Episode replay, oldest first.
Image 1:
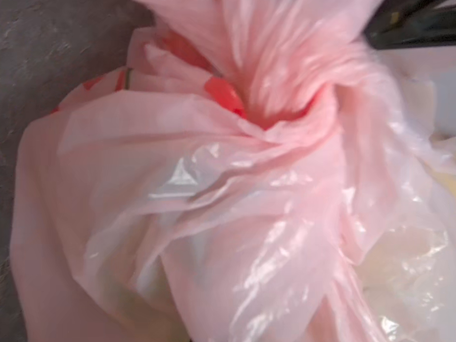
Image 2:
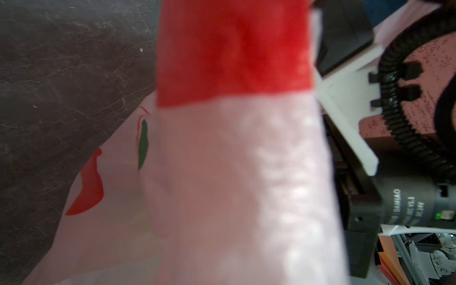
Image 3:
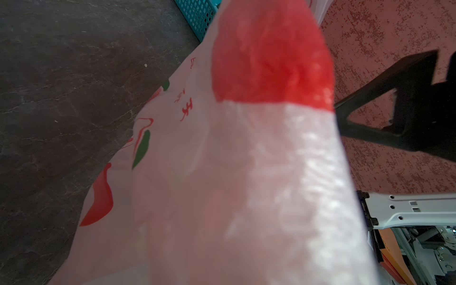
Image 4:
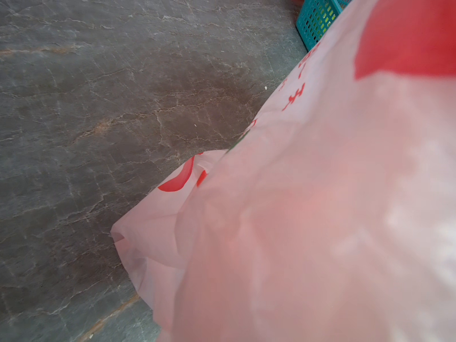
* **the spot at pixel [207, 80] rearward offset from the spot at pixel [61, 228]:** 13 cm
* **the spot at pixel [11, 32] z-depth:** 21 cm
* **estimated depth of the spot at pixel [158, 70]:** 27 cm
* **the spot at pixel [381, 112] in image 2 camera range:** 9 cm
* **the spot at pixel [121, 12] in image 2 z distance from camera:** 29 cm
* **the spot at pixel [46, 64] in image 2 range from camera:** 20 cm
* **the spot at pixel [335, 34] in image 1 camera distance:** 8 cm
